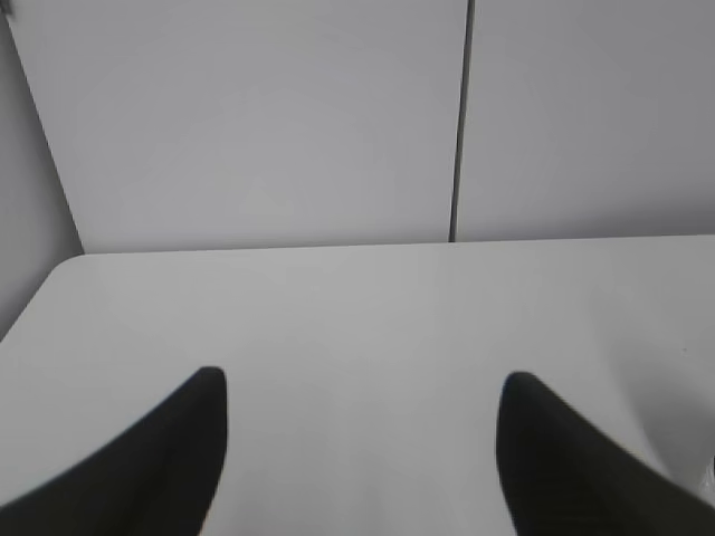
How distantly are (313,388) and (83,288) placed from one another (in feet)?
0.891

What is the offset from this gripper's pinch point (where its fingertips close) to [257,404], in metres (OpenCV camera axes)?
(-0.075, 0.082, 0.282)

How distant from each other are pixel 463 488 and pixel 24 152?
0.475 m

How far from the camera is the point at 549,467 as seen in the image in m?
0.096

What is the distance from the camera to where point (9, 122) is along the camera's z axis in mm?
493

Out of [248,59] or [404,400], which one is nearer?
[404,400]

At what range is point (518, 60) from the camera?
499 mm

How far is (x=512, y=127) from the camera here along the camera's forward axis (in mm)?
535

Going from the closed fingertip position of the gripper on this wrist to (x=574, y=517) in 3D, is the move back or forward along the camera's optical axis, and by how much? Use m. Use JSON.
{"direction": "back", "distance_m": 0.034}

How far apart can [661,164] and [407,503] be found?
1.435 ft

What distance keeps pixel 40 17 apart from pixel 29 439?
339 mm

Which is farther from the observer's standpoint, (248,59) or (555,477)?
(248,59)

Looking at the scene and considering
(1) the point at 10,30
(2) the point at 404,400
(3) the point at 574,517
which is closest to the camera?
(3) the point at 574,517

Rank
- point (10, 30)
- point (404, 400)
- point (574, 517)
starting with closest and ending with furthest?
point (574, 517) < point (404, 400) < point (10, 30)

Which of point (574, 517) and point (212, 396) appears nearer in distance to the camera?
point (574, 517)

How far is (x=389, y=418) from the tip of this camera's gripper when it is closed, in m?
0.282

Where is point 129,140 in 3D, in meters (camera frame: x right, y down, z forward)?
(-0.218, -0.105, 0.528)

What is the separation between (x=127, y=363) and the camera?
0.445 m

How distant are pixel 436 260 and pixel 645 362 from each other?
0.204m

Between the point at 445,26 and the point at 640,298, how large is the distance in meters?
0.294

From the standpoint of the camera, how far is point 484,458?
14.13 inches

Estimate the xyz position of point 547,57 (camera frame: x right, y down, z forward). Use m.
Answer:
(0.172, -0.173, 0.499)

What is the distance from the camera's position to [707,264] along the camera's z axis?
0.525 m

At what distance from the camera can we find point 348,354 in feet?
1.455

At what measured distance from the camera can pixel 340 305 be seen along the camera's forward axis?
19.59 inches

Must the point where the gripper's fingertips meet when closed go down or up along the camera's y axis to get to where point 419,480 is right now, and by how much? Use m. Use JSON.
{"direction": "down", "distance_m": 0.113}

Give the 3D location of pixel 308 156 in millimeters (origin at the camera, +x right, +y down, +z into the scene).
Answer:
(-48, -92, 545)
